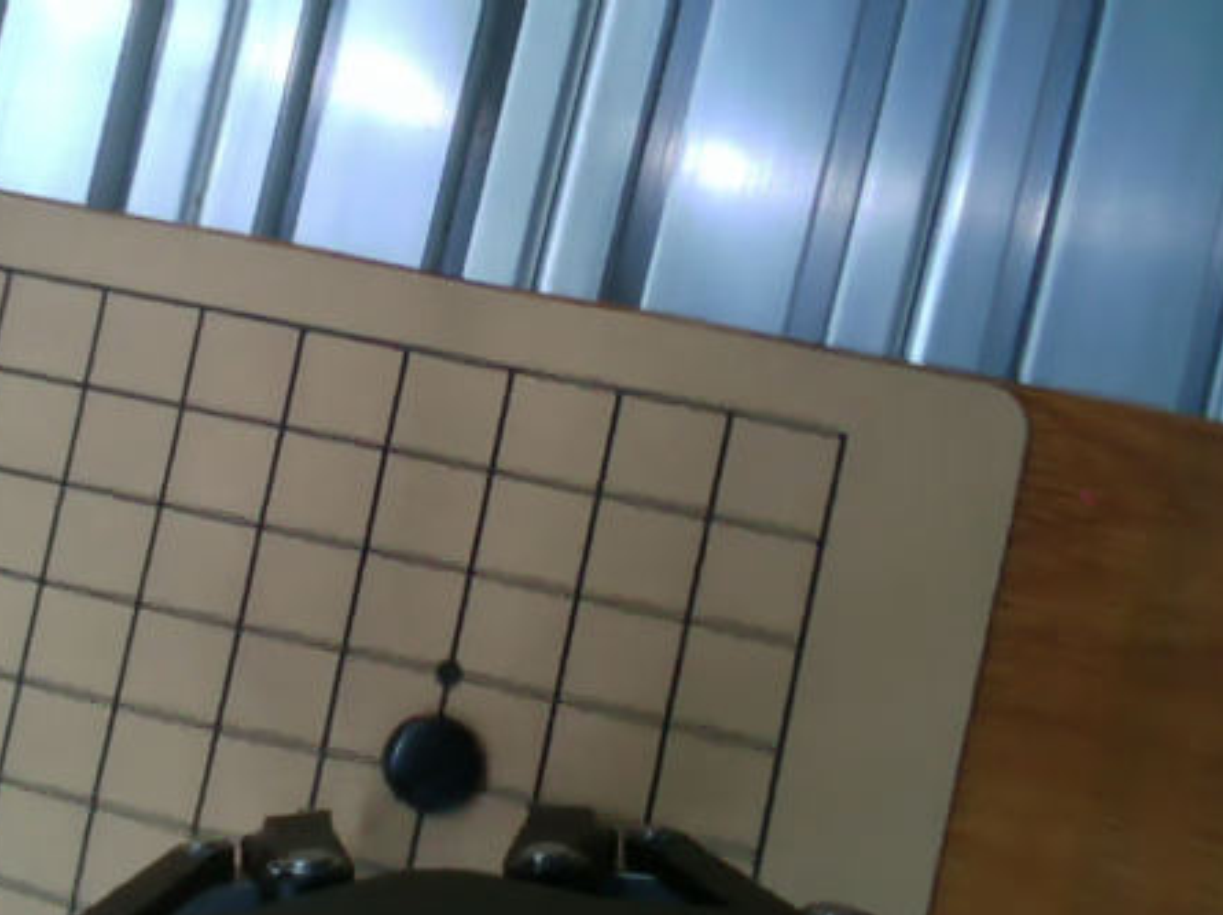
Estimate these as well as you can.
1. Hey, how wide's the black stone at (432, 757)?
0.022 m.
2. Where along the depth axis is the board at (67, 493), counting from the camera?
0.282 m.
